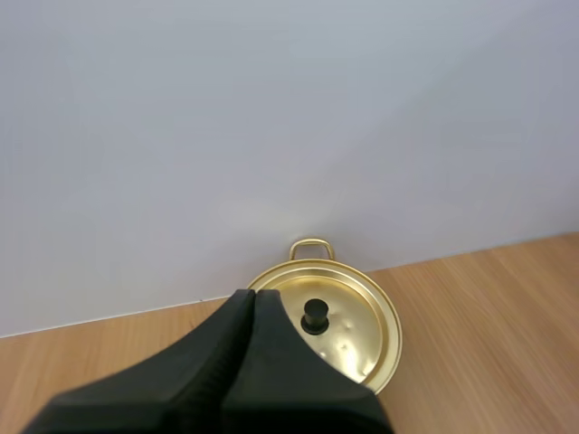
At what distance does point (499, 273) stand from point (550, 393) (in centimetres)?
16.6

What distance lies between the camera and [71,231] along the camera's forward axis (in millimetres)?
339

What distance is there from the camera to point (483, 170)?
42.0cm

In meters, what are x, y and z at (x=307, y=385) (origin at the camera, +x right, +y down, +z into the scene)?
(0.002, 0.028, 0.059)

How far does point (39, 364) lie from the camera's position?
396 mm

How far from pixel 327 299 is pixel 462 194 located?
0.22m

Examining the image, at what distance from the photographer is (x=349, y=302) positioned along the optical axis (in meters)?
0.38

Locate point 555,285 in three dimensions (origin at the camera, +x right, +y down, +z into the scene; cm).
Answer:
(35.8, 9.6, 48.1)

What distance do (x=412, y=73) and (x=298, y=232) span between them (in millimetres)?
205

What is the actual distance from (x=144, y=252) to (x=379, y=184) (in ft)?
0.88

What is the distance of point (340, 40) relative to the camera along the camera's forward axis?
0.28m

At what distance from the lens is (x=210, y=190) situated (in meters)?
0.35

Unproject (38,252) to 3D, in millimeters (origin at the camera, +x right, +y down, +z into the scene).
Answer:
(-256, 36, 346)

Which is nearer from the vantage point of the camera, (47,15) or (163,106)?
(47,15)

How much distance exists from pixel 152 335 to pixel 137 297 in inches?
1.95

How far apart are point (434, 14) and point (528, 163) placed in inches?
9.83

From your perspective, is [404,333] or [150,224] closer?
[150,224]

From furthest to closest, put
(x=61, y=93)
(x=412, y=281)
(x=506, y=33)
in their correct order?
(x=412, y=281) → (x=506, y=33) → (x=61, y=93)

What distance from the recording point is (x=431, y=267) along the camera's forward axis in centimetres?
50.6

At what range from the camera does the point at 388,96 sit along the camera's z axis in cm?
32.5

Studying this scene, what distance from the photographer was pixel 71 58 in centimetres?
24.5

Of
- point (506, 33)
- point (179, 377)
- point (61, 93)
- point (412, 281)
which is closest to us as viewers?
point (179, 377)

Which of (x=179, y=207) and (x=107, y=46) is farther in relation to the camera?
(x=179, y=207)
